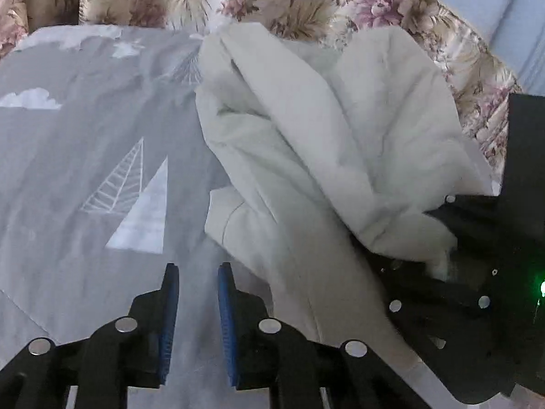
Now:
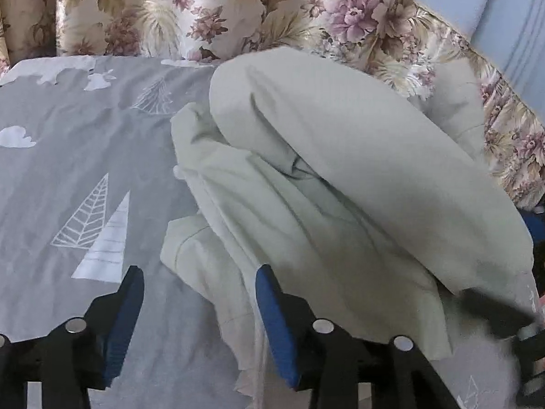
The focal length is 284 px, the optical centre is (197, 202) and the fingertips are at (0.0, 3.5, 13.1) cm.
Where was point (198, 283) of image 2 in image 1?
[247, 258]
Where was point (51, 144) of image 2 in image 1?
[77, 108]
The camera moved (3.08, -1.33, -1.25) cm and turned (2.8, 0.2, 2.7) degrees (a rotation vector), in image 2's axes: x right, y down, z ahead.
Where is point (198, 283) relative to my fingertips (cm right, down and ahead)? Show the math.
Match in image 1: (247, 258)
Lens distortion: small
Without the rotation = (247, 258) rotated by (-2.8, -0.2, -2.7) degrees = (249, 270)
Parallax in x = 249 − 198 = 51 px
Pixels from centre = 249 − 197 = 52 px
Depth = (focal length × move right − pixels from centre × move ahead) ÷ parallax = (284 × 3.08 − 52 × (-1.25)) ÷ 51 = (874.72 − (-65)) ÷ 51 = 939.72 ÷ 51 = 18.4 cm
Right of the camera ≈ 0.1 cm
Down from the camera ≈ 5.4 cm
Offset = (right, down, depth) − fingertips = (0.1, 5.4, 18.4) − (0.0, 3.5, 13.1) = (0.1, 1.9, 5.3) cm
Would closing now pinch that exact spot? no
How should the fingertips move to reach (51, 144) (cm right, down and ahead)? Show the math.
Match in image 1: (77, 108)
Lens distortion: too large to triangulate
Depth ≈ 25.1 cm
Right of the camera ≈ -14.5 cm
Down from the camera ≈ -5.8 cm
Offset = (right, down, depth) − fingertips = (-14.5, -5.8, 25.1) − (0.0, 3.5, 13.1) = (-14.5, -9.3, 12.0) cm
Would closing now pinch that exact spot? no
